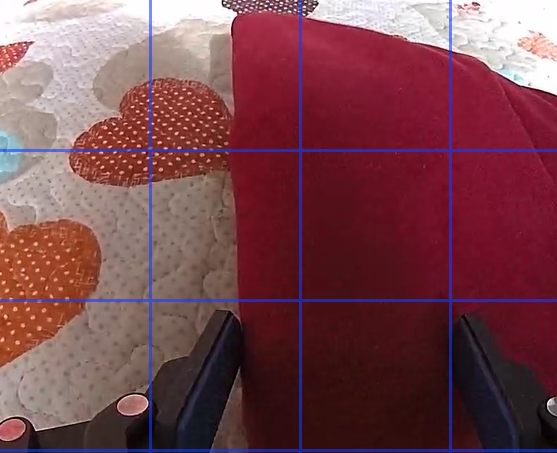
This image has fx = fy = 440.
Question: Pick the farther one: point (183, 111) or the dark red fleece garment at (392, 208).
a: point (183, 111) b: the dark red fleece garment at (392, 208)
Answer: a

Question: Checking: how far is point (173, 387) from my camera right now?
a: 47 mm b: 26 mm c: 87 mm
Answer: c

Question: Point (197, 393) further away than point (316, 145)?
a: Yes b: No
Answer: b

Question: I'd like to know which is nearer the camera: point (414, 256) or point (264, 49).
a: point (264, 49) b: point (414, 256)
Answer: b

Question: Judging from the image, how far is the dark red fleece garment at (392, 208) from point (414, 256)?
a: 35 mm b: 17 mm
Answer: b

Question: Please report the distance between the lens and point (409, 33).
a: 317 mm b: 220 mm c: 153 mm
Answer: a

